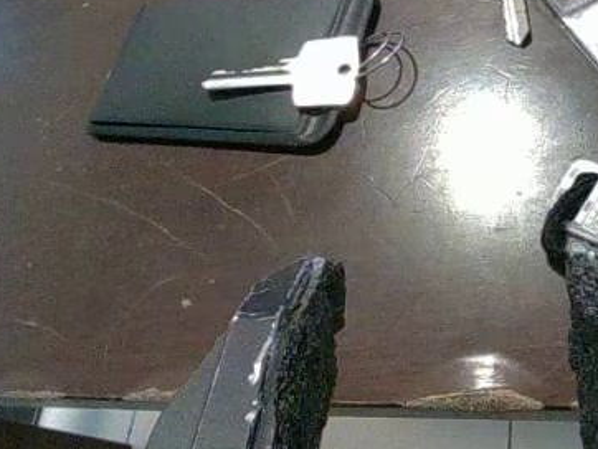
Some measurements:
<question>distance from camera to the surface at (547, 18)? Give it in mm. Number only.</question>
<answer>190</answer>
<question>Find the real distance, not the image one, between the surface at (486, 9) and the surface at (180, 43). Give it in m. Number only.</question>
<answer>0.113</answer>
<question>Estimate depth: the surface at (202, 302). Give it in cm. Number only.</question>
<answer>19.8</answer>
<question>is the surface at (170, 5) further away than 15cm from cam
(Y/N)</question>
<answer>Y</answer>
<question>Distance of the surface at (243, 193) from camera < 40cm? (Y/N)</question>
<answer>Y</answer>
